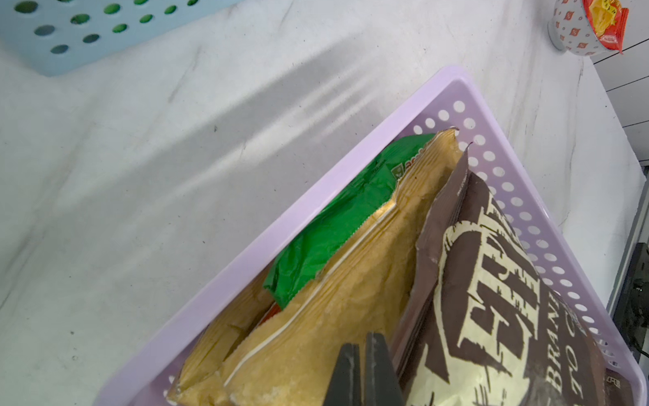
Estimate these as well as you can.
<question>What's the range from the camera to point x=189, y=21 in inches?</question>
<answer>7.5</answer>
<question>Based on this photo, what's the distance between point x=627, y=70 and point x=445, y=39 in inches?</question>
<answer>18.1</answer>
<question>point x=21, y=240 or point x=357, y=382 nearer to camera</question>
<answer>point x=357, y=382</answer>
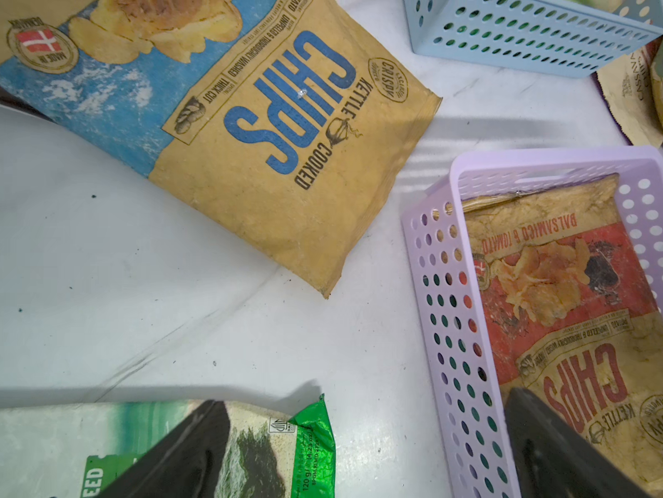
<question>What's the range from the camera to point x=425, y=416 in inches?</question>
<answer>9.0</answer>
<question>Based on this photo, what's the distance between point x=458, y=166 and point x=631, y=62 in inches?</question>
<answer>17.0</answer>
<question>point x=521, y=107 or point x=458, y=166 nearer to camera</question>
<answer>point x=458, y=166</answer>
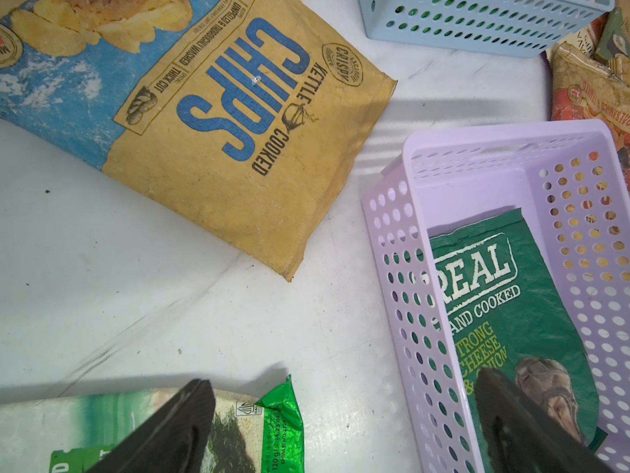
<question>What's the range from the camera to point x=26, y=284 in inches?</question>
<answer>6.5</answer>
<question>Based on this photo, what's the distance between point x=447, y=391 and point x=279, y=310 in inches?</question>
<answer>4.9</answer>
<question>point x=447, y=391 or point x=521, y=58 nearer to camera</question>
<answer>point x=447, y=391</answer>
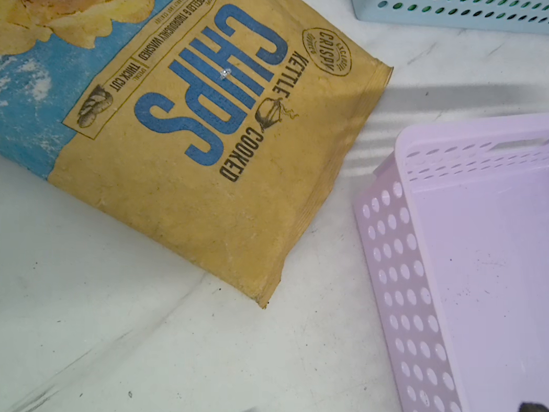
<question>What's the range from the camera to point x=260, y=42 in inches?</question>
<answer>10.1</answer>
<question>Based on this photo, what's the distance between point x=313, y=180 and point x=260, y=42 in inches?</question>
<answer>3.9</answer>
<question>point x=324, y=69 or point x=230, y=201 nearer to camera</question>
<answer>point x=230, y=201</answer>
